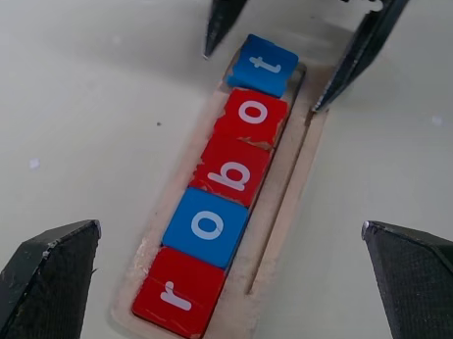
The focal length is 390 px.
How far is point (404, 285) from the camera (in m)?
0.082
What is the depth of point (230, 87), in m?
0.213
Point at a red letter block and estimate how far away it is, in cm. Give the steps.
Pixel: (252, 119)
Edges: (225, 108), (281, 127)
Size in the image = sqrt((281 - 225)^2 + (127 - 108)^2) = 59 px
True size ≈ 3.0 cm
Distance from the camera = focal length * true size / size in the image = 390 * 3.0 / 59 = 19.8 cm
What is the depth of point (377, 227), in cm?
9.6
